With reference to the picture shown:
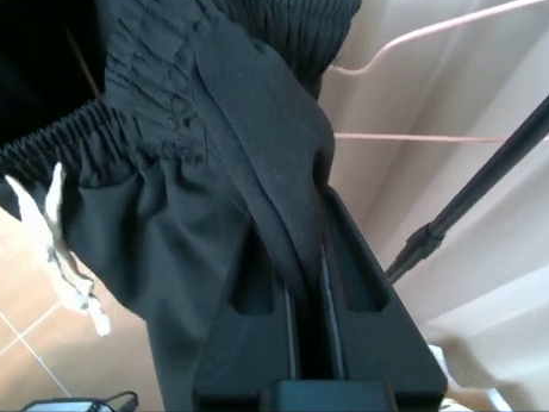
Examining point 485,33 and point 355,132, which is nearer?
point 485,33

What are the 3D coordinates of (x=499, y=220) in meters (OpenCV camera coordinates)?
(0.442, 0.029, 0.759)

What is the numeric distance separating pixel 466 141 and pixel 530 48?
160 mm

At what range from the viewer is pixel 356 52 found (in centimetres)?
69.8

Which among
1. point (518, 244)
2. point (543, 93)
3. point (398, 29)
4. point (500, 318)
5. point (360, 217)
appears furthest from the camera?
point (360, 217)

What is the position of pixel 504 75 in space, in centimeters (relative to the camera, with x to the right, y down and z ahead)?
(32.2, -18.3, 54.2)

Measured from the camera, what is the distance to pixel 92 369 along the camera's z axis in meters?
1.115

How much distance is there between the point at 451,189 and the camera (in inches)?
28.78

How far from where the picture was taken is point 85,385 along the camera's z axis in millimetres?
1090

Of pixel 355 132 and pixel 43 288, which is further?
pixel 43 288

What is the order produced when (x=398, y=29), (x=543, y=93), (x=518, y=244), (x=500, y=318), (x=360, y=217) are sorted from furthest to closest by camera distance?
(x=360, y=217) > (x=500, y=318) > (x=518, y=244) > (x=398, y=29) > (x=543, y=93)

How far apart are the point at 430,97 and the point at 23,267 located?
1299 mm

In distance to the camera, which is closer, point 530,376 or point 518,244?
point 518,244

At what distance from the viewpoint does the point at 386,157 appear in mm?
881

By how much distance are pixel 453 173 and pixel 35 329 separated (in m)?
1.227

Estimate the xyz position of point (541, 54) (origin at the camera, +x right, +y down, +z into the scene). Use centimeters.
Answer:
(33.7, -19.2, 48.8)

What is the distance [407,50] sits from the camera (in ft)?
2.091

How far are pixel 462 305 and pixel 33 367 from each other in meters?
1.189

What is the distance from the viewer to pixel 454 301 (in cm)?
95.2

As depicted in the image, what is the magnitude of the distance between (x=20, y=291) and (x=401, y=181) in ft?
3.915

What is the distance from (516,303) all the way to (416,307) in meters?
0.331

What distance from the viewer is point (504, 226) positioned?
0.751 meters

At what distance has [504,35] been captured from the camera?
52.0cm
